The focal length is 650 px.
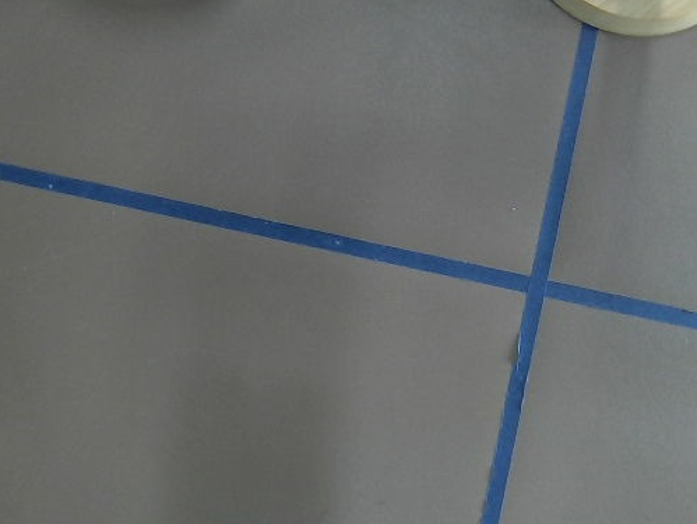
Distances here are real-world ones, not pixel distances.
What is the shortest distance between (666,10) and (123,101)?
319mm

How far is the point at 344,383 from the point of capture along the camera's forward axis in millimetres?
369

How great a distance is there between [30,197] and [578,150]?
32.0 cm

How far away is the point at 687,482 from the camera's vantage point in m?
0.36

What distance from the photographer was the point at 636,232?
367mm

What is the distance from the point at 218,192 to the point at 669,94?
271 millimetres

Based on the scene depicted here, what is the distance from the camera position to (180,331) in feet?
1.23

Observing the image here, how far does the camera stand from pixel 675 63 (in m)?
0.37

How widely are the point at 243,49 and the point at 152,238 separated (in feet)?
0.40

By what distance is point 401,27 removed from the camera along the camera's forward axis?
0.38m

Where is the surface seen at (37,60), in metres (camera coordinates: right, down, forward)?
(-0.182, -0.118, 0.389)

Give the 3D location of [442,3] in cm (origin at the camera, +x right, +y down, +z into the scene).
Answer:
(5.5, -15.3, 38.1)

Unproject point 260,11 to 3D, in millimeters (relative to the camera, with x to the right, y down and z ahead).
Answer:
(-52, -148, 385)

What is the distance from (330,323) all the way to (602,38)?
23.2cm

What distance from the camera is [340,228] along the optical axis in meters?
0.38

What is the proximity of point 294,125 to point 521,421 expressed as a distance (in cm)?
21.6

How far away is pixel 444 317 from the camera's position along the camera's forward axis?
36.9 centimetres

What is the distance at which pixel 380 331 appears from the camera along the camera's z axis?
0.37 m
